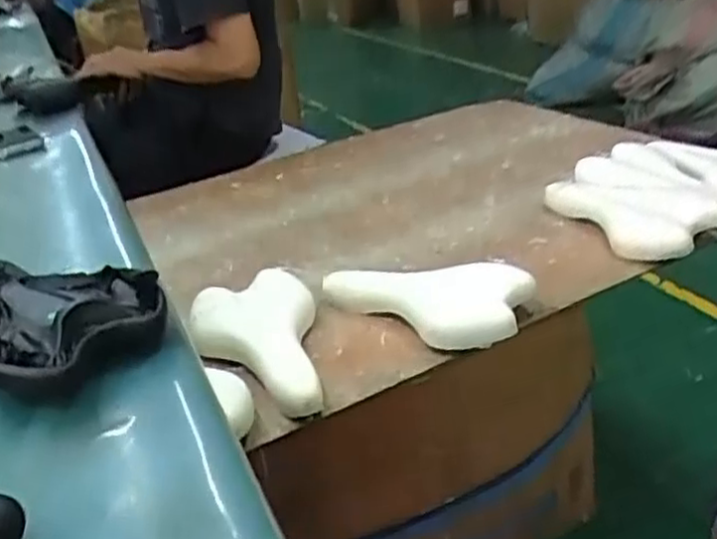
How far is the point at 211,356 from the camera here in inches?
35.53

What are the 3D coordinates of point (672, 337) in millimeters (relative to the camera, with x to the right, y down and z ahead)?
(789, 171, 1837)

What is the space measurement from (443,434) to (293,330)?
0.238m

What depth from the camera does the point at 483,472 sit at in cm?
105.1

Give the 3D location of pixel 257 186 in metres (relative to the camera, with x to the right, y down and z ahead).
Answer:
(-0.208, -0.171, 1.513)

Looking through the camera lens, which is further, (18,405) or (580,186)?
(580,186)

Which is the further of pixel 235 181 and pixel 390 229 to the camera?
pixel 235 181

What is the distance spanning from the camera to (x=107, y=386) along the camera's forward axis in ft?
1.962

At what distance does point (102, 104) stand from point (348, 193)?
2.401ft

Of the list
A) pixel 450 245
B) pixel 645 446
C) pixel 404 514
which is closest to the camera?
pixel 404 514

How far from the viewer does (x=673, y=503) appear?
1649 mm

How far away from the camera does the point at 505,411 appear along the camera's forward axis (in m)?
1.004

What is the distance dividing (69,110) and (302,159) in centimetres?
50.5

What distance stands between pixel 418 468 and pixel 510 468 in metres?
0.192

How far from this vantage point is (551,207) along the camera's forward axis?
1181 mm

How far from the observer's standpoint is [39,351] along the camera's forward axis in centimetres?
56.6

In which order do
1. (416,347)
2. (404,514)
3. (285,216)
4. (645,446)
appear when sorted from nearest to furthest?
(416,347) → (404,514) → (285,216) → (645,446)

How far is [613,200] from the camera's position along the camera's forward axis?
1094mm

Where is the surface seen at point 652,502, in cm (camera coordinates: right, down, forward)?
(66.0, 52.2, 164.1)

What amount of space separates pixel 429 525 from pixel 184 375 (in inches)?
23.45

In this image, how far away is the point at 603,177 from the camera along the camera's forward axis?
114.2 centimetres

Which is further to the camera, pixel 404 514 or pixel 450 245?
pixel 450 245

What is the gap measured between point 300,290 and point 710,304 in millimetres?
1354
